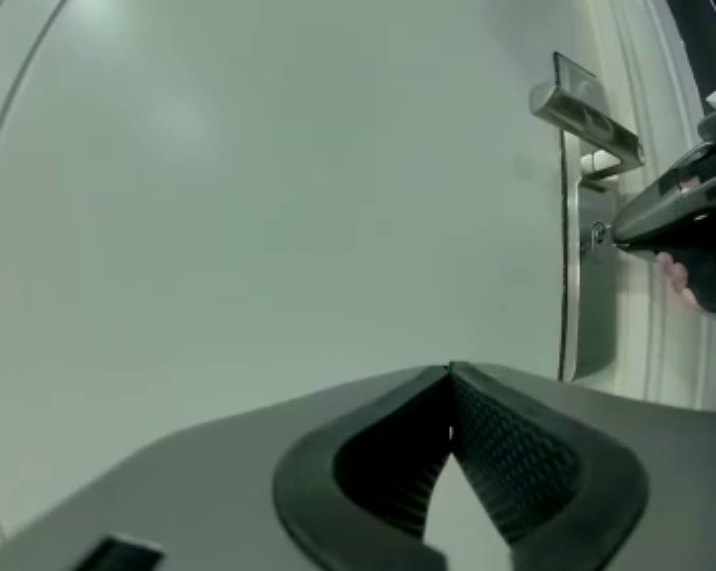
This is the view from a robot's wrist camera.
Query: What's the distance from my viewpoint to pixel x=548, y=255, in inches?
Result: 8.5 in.
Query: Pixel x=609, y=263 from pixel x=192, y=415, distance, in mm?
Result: 334 mm.
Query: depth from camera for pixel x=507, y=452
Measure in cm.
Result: 8.1 cm.
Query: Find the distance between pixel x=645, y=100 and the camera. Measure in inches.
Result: 7.9 in.
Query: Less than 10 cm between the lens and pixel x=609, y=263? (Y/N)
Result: N.
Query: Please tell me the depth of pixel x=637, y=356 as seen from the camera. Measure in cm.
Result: 21.7 cm.
